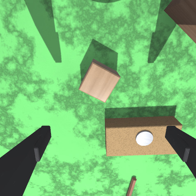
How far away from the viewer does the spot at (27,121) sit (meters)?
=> Looks like 0.198 meters.
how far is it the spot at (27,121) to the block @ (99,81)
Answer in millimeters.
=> I'd say 116 millimeters.
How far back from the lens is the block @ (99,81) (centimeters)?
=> The depth is 14.8 centimeters.
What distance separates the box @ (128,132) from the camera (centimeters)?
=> It's about 17.8 centimeters away.
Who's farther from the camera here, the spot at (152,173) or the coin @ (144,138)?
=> Looks like the spot at (152,173).
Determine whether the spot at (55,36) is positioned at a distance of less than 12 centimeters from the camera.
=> nope
